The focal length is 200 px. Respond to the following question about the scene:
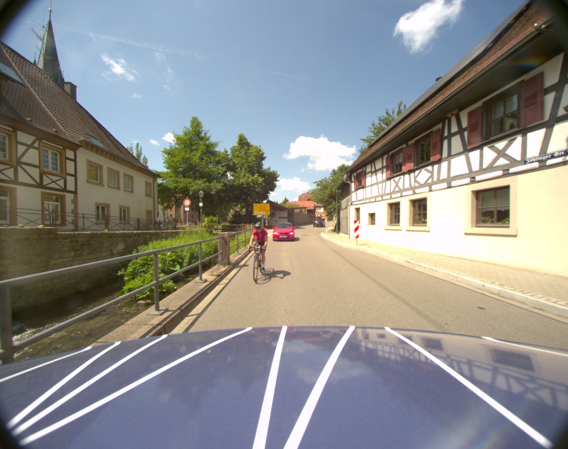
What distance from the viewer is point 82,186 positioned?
43.4ft

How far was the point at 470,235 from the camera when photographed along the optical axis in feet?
20.8

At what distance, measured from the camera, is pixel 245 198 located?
3256 cm

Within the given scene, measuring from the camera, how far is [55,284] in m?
5.50

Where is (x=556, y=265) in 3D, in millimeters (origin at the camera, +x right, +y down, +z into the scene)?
(6123, 876, 4504)

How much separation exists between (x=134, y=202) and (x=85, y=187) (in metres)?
5.15

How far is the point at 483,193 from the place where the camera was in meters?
6.01

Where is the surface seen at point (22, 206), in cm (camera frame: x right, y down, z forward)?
(-1321, -100, 1004)

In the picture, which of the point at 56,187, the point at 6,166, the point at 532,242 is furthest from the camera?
the point at 56,187

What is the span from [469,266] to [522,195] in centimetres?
233

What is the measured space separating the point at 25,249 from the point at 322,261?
8.49m

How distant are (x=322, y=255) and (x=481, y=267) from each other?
5392 mm

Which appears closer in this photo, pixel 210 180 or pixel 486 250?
pixel 486 250

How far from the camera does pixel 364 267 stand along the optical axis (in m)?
6.95

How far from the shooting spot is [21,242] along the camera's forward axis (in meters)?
4.77

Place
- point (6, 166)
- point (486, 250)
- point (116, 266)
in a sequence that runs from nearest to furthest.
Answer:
point (486, 250) < point (116, 266) < point (6, 166)

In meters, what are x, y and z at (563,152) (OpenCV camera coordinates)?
(6.26, -1.67, 4.49)

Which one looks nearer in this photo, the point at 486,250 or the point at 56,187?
the point at 486,250

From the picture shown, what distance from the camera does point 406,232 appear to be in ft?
30.2

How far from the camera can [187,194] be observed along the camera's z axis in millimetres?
22327

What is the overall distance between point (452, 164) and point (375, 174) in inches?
205

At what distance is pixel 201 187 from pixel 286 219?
62.4 feet
